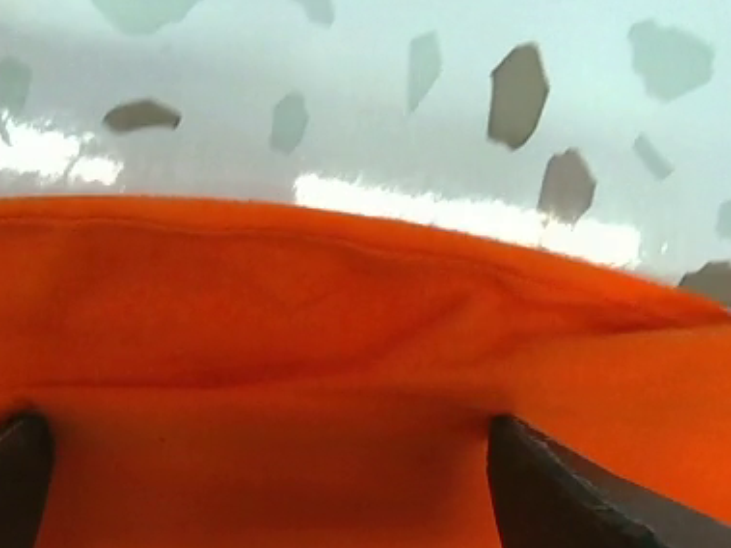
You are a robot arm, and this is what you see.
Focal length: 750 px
Q1. Say the depth of the spot at pixel [294, 62]. I need it in cm. Tell me briefly.
A1. Roughly 14.7 cm.

Q2. Find the depth of the spot at pixel [130, 311]. I need it in cm. Tell me briefly.
A2. It's roughly 13.7 cm from the lens.

Q3. Give an estimate of the distance between the spot at pixel [130, 311] and the spot at pixel [294, 62]. I need it in cm. Tell me briefly.
A3. Approximately 5.7 cm.

Q4. Could you estimate how far the spot at pixel [375, 300] is from the camera (cm)? Tell me briefly.
A4. The camera is 14.7 cm from the spot at pixel [375, 300].

Q5. What is the distance between the camera and the spot at pixel [384, 383] (cm)? Tell me briefly.
A5. It's 14.7 cm away.

Q6. For the log: distance between the spot at pixel [384, 383] and the spot at pixel [101, 240] (cm)? Tell me briefly.
A6. Best guess: 6.0 cm.

Q7. What's the distance from my viewpoint to the spot at pixel [101, 240] (cm)? Tell me briefly.
A7. It's roughly 13.4 cm from the lens.

